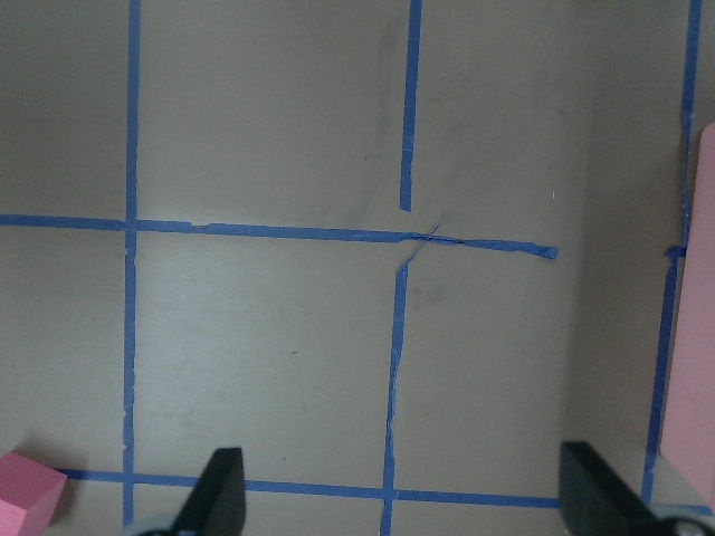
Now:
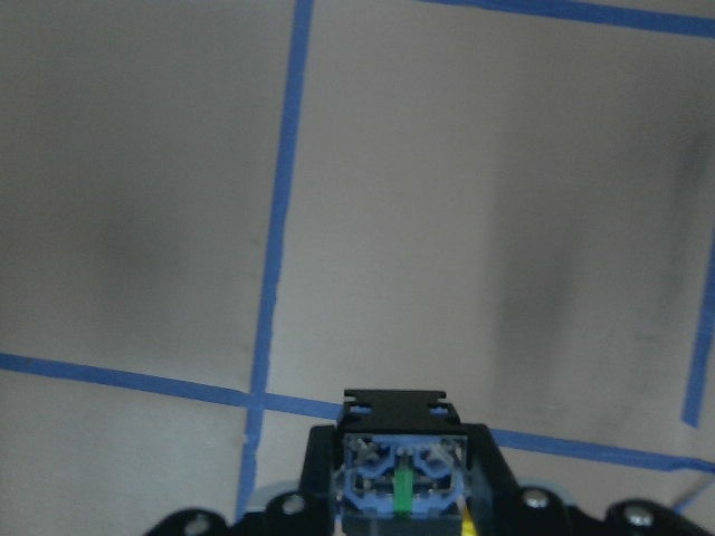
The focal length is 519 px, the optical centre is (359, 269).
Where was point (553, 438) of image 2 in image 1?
[321, 229]
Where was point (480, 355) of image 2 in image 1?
[269, 179]
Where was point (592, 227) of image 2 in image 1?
[327, 89]
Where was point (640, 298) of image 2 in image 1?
[363, 132]
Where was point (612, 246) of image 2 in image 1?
[341, 100]
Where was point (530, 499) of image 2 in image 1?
on the gripper
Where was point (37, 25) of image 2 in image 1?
out of view
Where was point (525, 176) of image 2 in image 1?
[281, 61]
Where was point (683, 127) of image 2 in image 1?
[373, 21]
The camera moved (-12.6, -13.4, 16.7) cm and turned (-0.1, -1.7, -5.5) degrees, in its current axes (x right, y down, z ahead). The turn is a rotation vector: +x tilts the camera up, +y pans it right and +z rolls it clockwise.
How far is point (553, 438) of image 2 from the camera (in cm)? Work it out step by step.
Match in image 1: (321, 229)
Lens distortion: small
With the camera's turn undone = (321, 229) rotated by (0.1, 1.7, 5.5) degrees = (340, 225)
Disparity in x = 340 − 553 = -213 px
Pixels from centre = 340 − 359 = -19 px
Depth = (focal length × move right − pixels from centre × move ahead) / disparity = (519 × (-12.6) − (-19) × 16.7) / (-213) = (-6539.4 − (-317.3)) / (-213) = -6222.1 / (-213) = 29.2 cm
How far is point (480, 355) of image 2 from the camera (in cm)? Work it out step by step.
Match in image 1: (269, 179)
Lens distortion: small
With the camera's turn undone = (269, 179) rotated by (0.1, 1.7, 5.5) degrees = (294, 171)
Disparity in x = 294 − 480 = -186 px
Pixels from centre = 294 − 359 = -65 px
Depth = (focal length × move right − pixels from centre × move ahead) / disparity = (519 × (-12.6) − (-65) × 16.7) / (-186) = (-6539.4 − (-1085.5)) / (-186) = -5453.9 / (-186) = 29.3 cm
